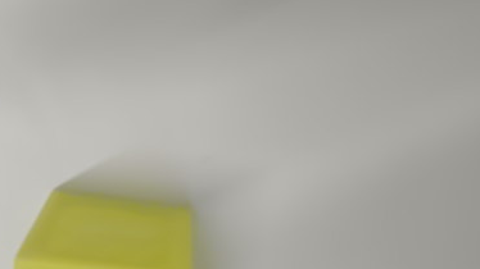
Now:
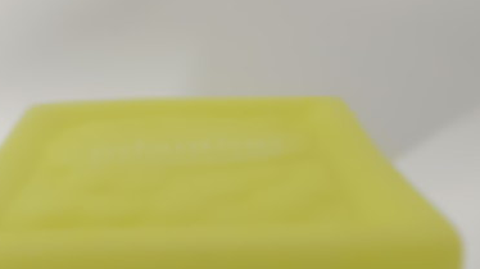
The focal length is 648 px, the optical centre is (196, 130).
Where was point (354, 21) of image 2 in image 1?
[230, 201]
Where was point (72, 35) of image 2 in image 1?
[43, 181]
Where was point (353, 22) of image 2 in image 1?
[229, 201]
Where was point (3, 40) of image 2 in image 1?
out of view
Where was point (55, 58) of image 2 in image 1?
[29, 194]
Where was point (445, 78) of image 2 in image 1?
[285, 245]
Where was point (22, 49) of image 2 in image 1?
[8, 185]
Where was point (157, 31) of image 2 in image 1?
[100, 187]
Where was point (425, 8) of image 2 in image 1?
[276, 200]
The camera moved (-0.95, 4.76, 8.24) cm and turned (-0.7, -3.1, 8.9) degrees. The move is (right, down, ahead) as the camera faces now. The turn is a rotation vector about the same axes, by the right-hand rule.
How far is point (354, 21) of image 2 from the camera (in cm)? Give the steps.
Same point in image 1: (230, 201)
Lens distortion: small
Corrected for the turn = (230, 201) rotated by (0.7, 3.1, -8.9) degrees = (275, 184)
Parallax in y = 184 - 21 = 163 px
Pixels from centre = 184 - 130 = 54 px
Depth = (focal length · move down - pixels from centre · move ahead) / parallax = (648 · 4.76 - 54 · 8.24) / 163 = (3084.48 - 444.96) / 163 = 2639.52 / 163 = 16.2 cm
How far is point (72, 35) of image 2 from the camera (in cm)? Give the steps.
Same point in image 1: (43, 181)
Lens distortion: small
Corrected for the turn = (43, 181) rotated by (0.7, 3.1, -8.9) degrees = (89, 193)
Parallax in y = 193 - 35 = 158 px
Pixels from centre = 193 - 130 = 63 px
Depth = (focal length · move down - pixels from centre · move ahead) / parallax = (648 · 4.76 - 63 · 8.24) / 158 = (3084.48 - 519.12) / 158 = 2565.36 / 158 = 16.2 cm
